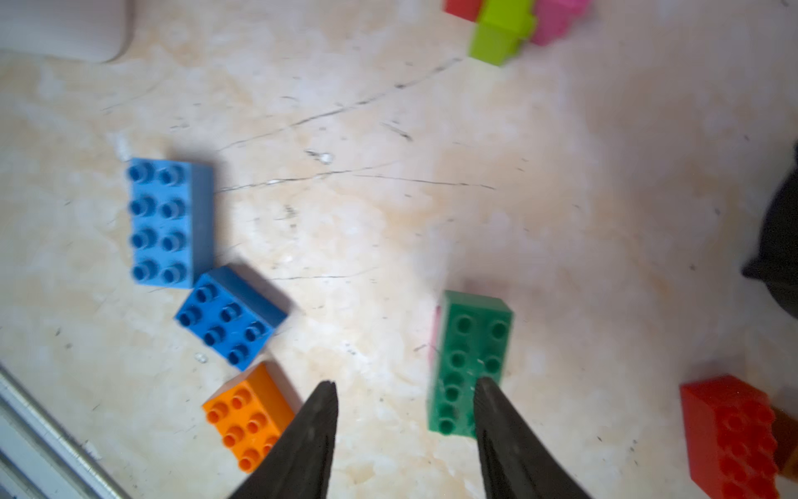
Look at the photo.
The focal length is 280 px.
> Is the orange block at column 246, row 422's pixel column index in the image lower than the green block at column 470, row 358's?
yes
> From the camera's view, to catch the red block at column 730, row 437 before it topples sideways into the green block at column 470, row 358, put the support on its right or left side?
left
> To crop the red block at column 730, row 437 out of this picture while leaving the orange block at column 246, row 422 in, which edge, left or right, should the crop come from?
right
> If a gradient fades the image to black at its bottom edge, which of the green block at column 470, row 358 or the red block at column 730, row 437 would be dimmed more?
the red block
